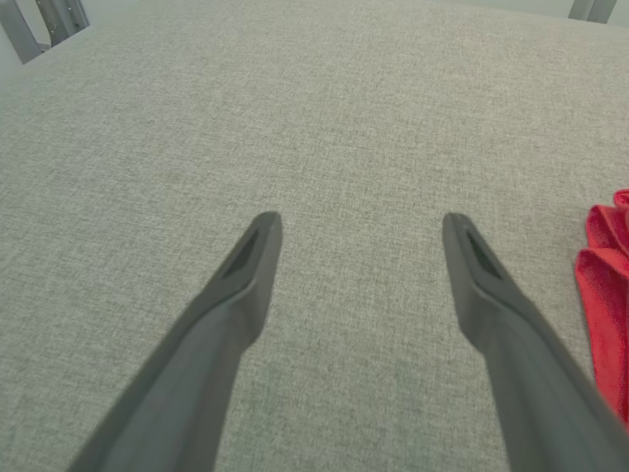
The camera sees the surface at (x=283, y=307) at a depth of sixteen centimetres.
The range from the camera to the surface at (x=259, y=146) is twenty-two centimetres.
The picture puts the surface at (x=412, y=274) at a depth of seventeen centimetres.
Between the surface at (x=80, y=396) and the surface at (x=154, y=246), the nearer to the camera turns out to be the surface at (x=80, y=396).
Between the surface at (x=54, y=143) and the surface at (x=226, y=338), the one closer to the camera is the surface at (x=226, y=338).
As the crow flies, the surface at (x=259, y=146) to the surface at (x=226, y=338) is sixteen centimetres.
